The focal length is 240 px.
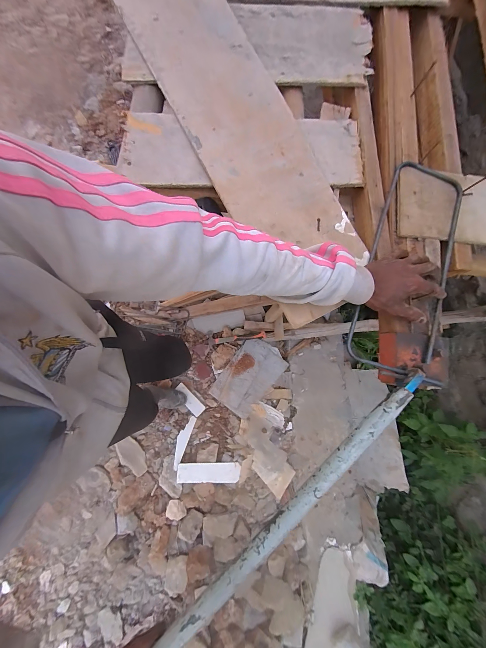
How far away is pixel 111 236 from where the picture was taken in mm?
195

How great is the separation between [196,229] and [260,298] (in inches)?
32.32

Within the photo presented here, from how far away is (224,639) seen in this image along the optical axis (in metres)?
1.124

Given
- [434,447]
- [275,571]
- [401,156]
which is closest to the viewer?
[401,156]

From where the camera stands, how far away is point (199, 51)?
1.518ft

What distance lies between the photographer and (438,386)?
0.426 m

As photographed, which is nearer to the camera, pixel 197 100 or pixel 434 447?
pixel 197 100

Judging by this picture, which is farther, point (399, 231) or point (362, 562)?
point (362, 562)

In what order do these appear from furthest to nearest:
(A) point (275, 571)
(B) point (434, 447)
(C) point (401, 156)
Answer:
(B) point (434, 447) > (A) point (275, 571) > (C) point (401, 156)

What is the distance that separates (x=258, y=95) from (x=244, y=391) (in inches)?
47.61

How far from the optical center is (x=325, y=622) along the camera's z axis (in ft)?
3.902

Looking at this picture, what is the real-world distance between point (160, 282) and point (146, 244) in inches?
1.44

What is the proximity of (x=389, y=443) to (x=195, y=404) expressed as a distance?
1.291m

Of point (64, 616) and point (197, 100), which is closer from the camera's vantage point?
point (197, 100)

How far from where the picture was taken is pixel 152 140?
445 mm

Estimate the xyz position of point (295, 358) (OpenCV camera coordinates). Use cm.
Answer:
(30.5, 20.2, 142.3)

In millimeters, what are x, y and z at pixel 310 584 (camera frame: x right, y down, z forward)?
(343, 1320, 1233)

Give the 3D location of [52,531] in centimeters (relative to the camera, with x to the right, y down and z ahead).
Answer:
(-97.4, 105.9, 124.6)

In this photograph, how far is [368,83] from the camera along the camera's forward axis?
1.748ft

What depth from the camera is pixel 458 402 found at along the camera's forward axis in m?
1.433

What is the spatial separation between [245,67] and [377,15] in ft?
1.324

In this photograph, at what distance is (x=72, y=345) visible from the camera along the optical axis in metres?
0.236

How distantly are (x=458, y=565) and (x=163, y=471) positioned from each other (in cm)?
157.2
